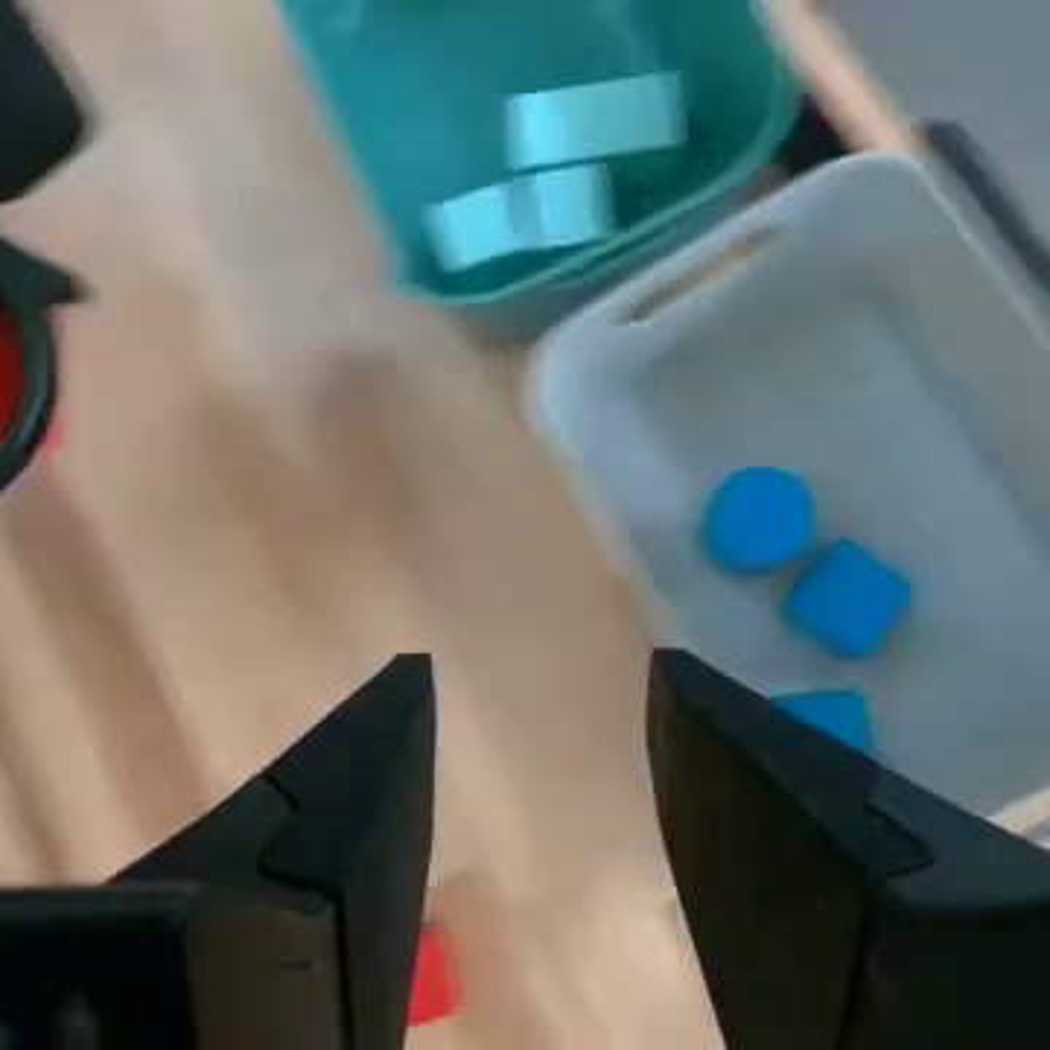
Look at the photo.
If only the right half of the picture were kept, would the small blue block seen at 847,602 be cropped out?
No
Suppose a toy car drives from the small blue block seen at 847,602 straight to the photo's left side. Does it have to cross the middle of the photo?
Yes
